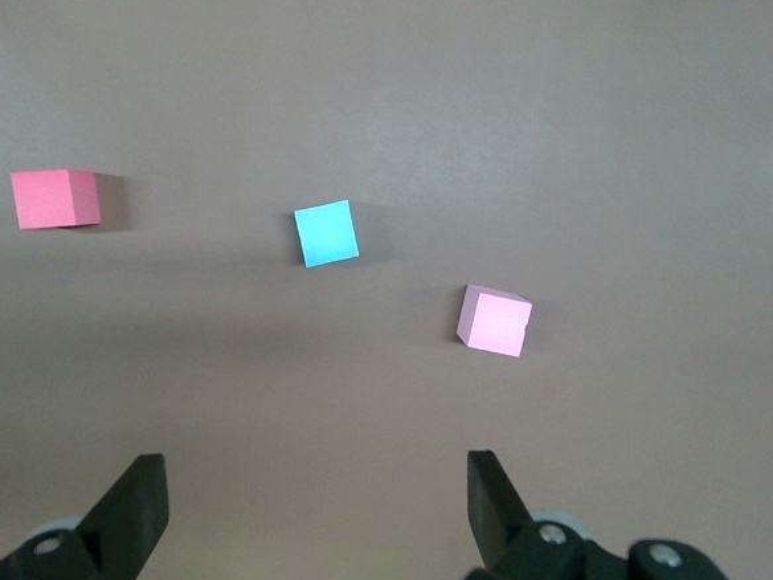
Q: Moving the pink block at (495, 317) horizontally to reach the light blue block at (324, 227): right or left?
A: left
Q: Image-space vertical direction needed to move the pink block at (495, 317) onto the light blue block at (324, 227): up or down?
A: up
